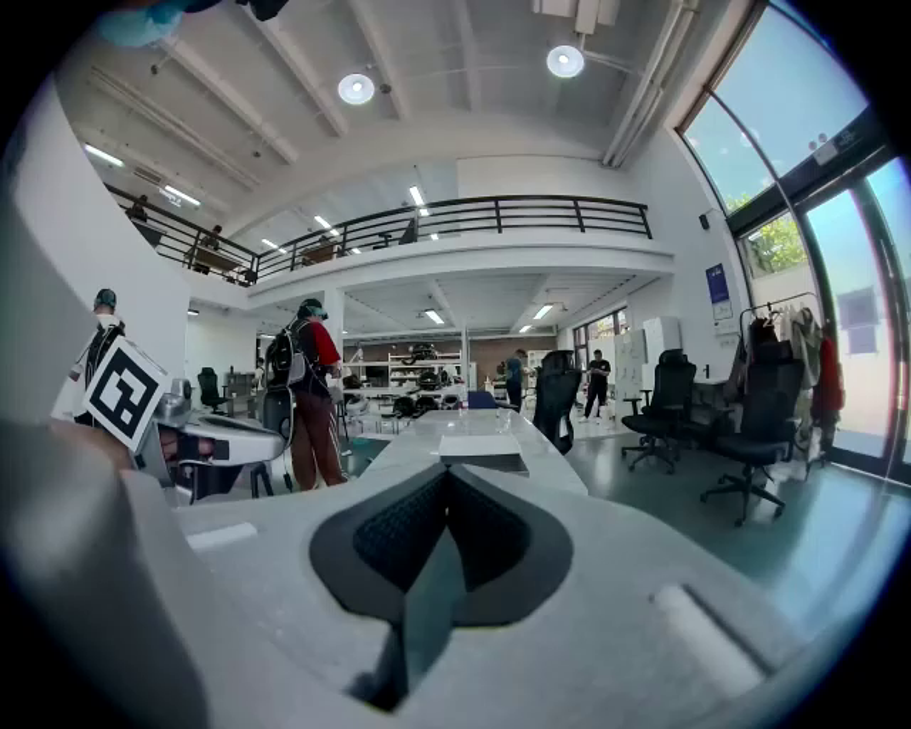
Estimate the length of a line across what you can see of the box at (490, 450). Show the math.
Real size ≈ 24.6 cm
Opposite edges: (438, 447), (521, 453)
Apparent size = sqrt((521 - 438)^2 + (453 - 447)^2) = 83 px
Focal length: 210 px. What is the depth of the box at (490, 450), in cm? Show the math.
Distance from the camera = focal length * real size / apparent size = 210 * 24.6 / 83 = 62.2 cm
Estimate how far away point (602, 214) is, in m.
2.606
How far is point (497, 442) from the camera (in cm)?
67.2
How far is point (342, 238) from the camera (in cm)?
337.3
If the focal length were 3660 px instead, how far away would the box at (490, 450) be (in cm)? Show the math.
Distance from the camera = focal length * real size / apparent size = 3660 * 24.6 / 83 = 1084.8 cm
